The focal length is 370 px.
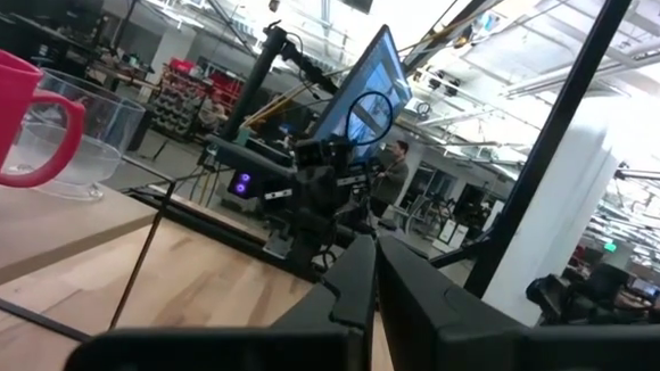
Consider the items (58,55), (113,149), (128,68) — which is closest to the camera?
(113,149)

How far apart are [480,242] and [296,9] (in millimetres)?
4352

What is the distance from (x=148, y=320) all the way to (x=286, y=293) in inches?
8.08

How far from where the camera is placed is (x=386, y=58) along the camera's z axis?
1121 millimetres

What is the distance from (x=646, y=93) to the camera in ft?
11.09

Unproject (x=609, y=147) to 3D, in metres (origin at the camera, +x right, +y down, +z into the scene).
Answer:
(2.789, -0.381, 3.550)

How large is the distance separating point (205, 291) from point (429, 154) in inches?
183.73

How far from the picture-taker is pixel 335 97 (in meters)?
1.02

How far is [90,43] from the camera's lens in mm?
3476

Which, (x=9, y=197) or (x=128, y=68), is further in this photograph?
(x=128, y=68)

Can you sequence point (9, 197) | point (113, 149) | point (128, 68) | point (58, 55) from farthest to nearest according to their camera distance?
point (128, 68) > point (58, 55) > point (113, 149) > point (9, 197)

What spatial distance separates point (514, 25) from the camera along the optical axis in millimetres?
3305

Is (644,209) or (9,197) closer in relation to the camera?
(9,197)

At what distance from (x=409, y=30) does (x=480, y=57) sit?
91.7 cm

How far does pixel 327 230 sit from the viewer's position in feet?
2.50

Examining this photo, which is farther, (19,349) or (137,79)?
(137,79)

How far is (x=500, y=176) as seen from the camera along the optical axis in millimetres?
4676

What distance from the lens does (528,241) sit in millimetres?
3823

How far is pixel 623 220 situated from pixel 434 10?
3.73 meters

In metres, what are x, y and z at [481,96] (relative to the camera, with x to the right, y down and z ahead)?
(1.900, -1.116, 4.531)

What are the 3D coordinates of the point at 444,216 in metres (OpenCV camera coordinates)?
(1.485, 0.406, 4.729)

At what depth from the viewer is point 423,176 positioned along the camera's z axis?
483.6 centimetres

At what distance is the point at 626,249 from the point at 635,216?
44.4 cm
